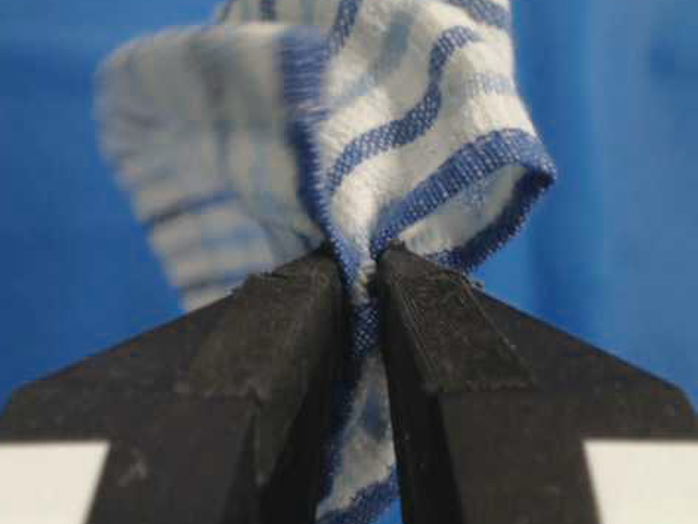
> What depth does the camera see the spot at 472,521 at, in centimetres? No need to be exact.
7 centimetres
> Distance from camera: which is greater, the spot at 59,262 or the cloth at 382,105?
The spot at 59,262
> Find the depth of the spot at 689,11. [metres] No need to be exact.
0.40 metres
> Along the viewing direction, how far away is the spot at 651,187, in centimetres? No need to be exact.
38 centimetres
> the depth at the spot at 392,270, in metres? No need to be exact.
0.14 metres
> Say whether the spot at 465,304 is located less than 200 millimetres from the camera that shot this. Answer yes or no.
Yes
